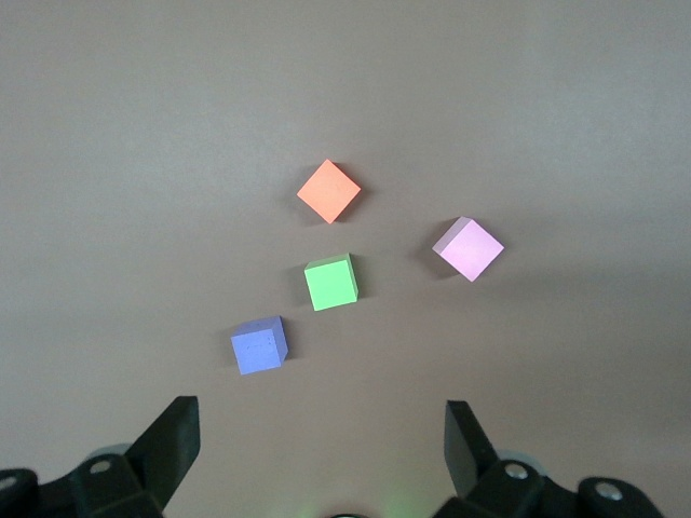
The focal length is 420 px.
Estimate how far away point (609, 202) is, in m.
0.601
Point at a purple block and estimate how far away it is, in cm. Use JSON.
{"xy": [466, 247], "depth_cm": 55.7}
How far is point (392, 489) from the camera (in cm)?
69.8
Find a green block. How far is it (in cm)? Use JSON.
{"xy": [332, 285], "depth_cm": 57.4}
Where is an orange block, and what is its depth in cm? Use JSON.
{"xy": [329, 189], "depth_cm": 55.1}
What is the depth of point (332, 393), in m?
0.669
